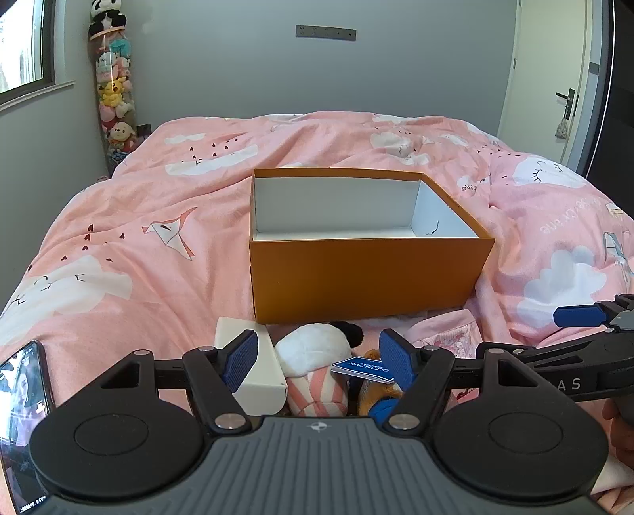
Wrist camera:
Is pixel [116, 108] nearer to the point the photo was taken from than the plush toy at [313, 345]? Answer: no
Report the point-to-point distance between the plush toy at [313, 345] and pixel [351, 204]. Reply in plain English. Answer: Roughly 12.0 inches in a straight line.
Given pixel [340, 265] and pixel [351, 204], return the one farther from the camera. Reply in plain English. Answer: Pixel [351, 204] is further away.
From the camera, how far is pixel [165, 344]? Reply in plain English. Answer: The camera is 10.4 inches from pixel [165, 344].
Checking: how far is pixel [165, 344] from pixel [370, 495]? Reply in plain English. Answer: About 11.0 inches.
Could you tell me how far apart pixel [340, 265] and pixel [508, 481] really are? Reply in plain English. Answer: About 10.9 inches, straight-line.
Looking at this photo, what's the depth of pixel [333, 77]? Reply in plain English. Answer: About 71.8 inches from the camera.
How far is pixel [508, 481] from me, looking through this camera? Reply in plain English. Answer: Its depth is about 1.4 inches.
